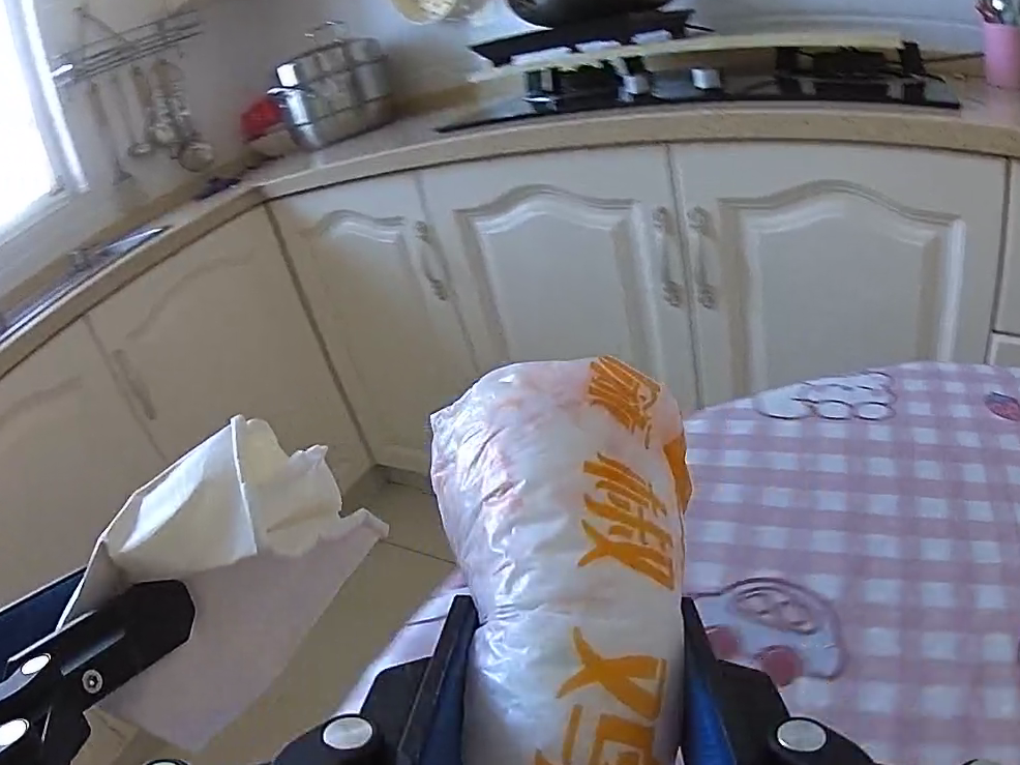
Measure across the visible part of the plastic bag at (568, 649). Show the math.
Actual span: about 3.4 cm
Edge pixels: (472, 647), (681, 652)
Span in the image = sqrt((681 - 472)^2 + (652 - 647)^2) = 209 px
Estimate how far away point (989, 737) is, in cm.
17.2
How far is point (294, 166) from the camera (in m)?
1.156
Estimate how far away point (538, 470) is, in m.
0.114
